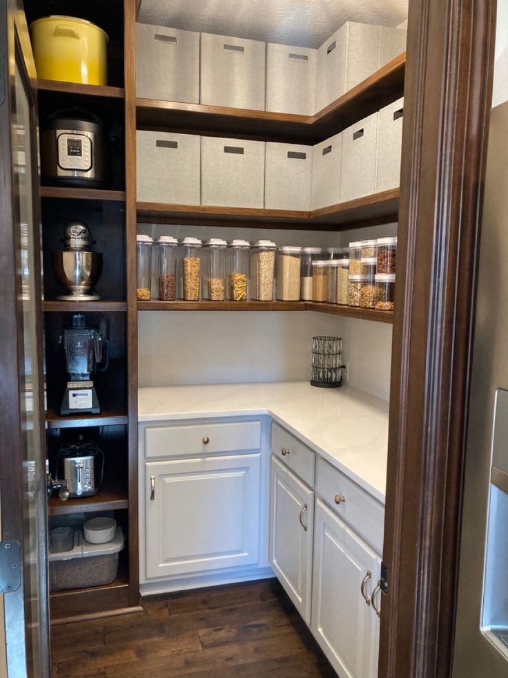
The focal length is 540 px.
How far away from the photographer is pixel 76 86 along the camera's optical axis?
2025mm

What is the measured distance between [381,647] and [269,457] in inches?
56.2

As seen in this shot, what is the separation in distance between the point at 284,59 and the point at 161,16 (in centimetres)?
55

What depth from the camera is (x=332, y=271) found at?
242cm

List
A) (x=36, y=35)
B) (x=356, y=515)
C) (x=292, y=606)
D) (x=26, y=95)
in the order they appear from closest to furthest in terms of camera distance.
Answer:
(x=26, y=95) < (x=356, y=515) < (x=36, y=35) < (x=292, y=606)

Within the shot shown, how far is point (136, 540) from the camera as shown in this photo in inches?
88.7

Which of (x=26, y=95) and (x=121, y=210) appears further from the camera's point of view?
(x=121, y=210)

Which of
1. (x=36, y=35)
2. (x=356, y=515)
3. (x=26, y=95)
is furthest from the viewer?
(x=36, y=35)

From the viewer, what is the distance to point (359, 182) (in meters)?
2.10

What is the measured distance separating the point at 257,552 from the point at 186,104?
198 centimetres

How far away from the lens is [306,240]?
288 centimetres

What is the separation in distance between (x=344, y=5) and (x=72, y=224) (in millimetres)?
1393

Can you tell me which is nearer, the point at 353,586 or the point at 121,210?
the point at 353,586

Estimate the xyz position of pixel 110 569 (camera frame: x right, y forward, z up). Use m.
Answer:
(-0.62, 2.32, -0.99)

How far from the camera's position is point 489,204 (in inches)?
30.6

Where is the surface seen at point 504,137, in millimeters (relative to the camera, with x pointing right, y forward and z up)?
(346, 746, 277)

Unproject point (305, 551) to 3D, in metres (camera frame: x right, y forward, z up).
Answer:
(0.19, 2.05, -0.80)

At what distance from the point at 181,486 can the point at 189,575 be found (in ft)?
1.42

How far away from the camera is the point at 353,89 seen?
2061 millimetres

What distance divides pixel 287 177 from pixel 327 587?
5.62ft

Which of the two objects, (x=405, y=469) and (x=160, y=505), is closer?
(x=405, y=469)

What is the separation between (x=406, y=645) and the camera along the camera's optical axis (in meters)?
0.92

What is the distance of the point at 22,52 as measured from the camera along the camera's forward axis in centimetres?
100
